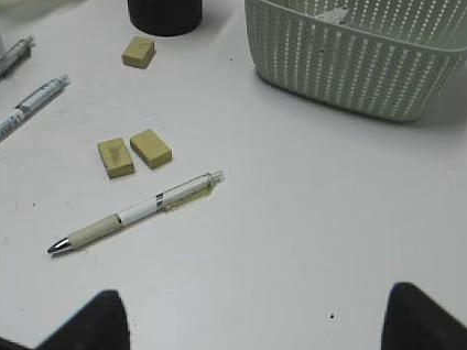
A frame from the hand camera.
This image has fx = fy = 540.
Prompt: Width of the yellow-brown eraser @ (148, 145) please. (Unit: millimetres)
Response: 24mm

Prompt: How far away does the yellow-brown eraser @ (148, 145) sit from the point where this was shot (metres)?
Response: 0.451m

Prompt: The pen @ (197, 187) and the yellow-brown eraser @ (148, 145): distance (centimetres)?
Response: 5.8cm

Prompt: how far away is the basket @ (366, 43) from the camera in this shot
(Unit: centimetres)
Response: 43.9cm

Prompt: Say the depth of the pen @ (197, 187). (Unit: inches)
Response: 17.2in

